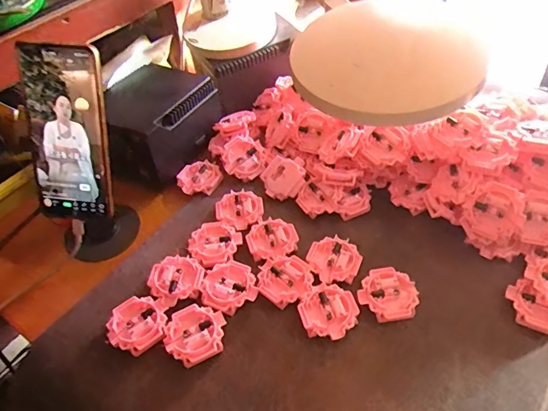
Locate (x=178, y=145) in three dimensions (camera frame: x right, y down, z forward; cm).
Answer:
(-11.4, -7.2, 51.9)

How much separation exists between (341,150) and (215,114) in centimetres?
18.8

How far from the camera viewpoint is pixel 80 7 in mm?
504

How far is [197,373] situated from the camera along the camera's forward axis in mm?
372

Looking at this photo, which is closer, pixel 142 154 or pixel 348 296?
pixel 348 296

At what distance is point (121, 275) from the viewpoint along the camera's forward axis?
0.449m

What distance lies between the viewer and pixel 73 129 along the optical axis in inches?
15.79

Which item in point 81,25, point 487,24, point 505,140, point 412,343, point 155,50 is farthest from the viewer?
point 487,24

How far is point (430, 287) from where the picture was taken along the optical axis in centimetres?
41.3

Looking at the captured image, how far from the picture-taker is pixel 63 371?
37.9 centimetres

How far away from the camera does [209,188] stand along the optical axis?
0.517m

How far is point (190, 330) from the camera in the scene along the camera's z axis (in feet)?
1.272

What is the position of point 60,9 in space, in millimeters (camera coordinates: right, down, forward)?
(-237, -218, 487)

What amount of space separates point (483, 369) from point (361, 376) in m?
0.105

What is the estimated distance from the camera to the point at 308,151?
533 millimetres

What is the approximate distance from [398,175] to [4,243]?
44.0 cm

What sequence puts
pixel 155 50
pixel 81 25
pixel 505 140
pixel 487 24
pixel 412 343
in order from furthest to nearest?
pixel 487 24 > pixel 155 50 > pixel 81 25 > pixel 505 140 > pixel 412 343

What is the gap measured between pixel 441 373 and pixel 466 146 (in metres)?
0.219

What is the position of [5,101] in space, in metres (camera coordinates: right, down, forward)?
(-0.305, -0.118, 0.496)

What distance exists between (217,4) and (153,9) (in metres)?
0.086

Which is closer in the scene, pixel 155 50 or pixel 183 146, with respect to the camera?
pixel 183 146

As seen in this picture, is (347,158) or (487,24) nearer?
(347,158)

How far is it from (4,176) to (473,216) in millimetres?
568
